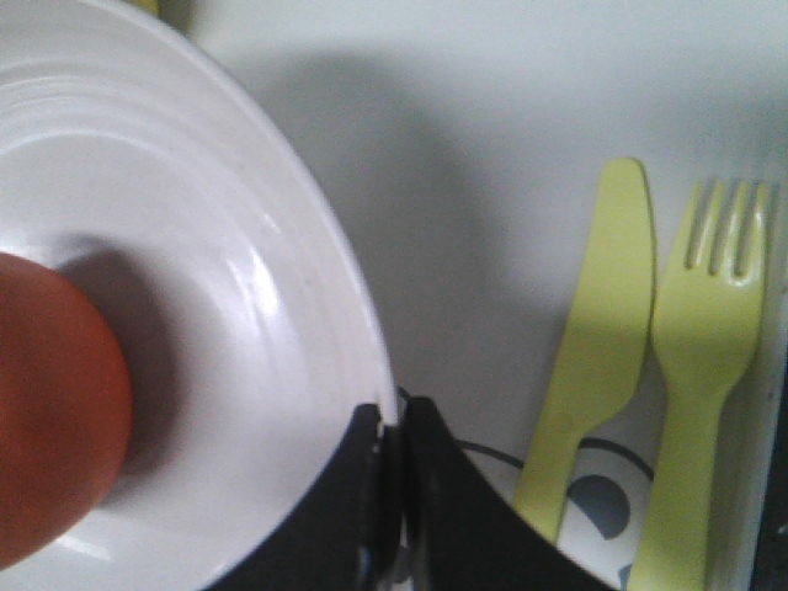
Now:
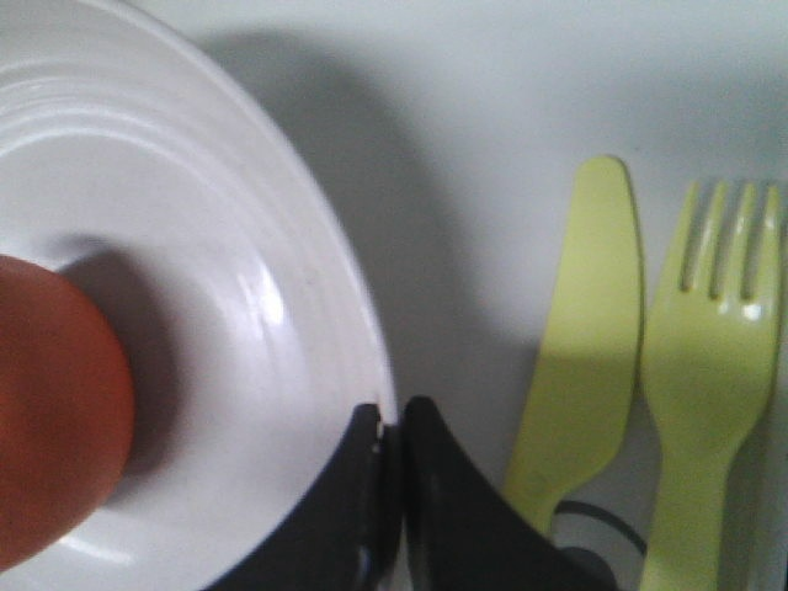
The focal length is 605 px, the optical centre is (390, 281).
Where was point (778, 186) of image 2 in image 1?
[765, 185]
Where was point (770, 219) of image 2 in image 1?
[758, 211]
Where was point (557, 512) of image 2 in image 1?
[580, 447]
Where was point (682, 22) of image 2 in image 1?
[691, 48]
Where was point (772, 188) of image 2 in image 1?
[761, 186]
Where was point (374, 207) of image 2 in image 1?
[427, 197]
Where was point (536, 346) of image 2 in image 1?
[562, 316]
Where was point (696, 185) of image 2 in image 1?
[700, 182]
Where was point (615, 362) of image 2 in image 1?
[630, 325]
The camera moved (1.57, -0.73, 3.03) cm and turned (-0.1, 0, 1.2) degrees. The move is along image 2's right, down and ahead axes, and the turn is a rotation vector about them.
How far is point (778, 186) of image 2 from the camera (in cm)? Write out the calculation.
In image 1: (765, 185)
Lens distortion: small
Corrected for the turn = (765, 185) rotated by (0.1, 0, -1.2) degrees = (763, 176)
Disparity in x = 763 - 778 = -15 px
Pixels from centre = 763 - 390 = 373 px
Depth = (focal length × move right - pixels from centre × move ahead) / disparity = (605 × 1.57 - 373 × 3.03) / (-15) = (949.85 - 1130.19) / (-15) = -180.34 / (-15) = 12.0 cm
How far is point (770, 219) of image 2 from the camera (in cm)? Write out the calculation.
In image 1: (758, 211)
Lens distortion: small
Corrected for the turn = (758, 211) rotated by (0.1, 0, -1.2) degrees = (757, 202)
Disparity in y = 202 - 219 = -17 px
Pixels from centre = 202 - 281 = -79 px
Depth = (focal length × move down - pixels from centre × move ahead) / disparity = (605 × (-0.73) - (-79) × 3.03) / (-17) = (-441.65 - (-239.37)) / (-17) = -202.28 / (-17) = 11.9 cm
